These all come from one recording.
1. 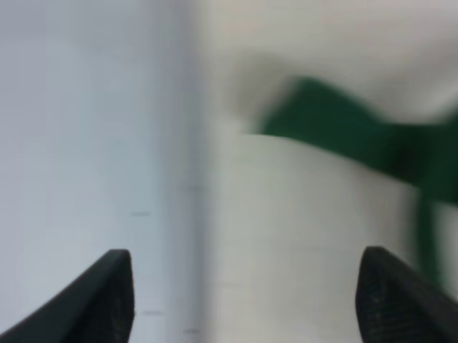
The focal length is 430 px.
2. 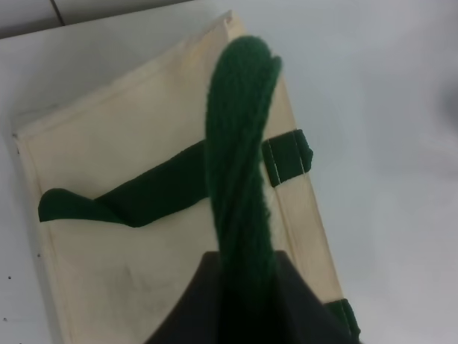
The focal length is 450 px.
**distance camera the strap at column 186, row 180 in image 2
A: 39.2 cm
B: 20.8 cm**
A: 39.2 cm

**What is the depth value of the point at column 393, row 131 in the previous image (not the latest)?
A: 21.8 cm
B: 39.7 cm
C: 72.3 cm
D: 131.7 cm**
A: 21.8 cm

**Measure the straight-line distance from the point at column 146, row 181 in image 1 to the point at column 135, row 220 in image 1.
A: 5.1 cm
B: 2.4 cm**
B: 2.4 cm

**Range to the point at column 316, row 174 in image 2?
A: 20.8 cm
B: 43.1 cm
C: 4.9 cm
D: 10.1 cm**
B: 43.1 cm

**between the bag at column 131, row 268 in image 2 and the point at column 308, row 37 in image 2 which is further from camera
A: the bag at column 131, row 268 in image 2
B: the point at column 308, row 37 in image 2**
B: the point at column 308, row 37 in image 2

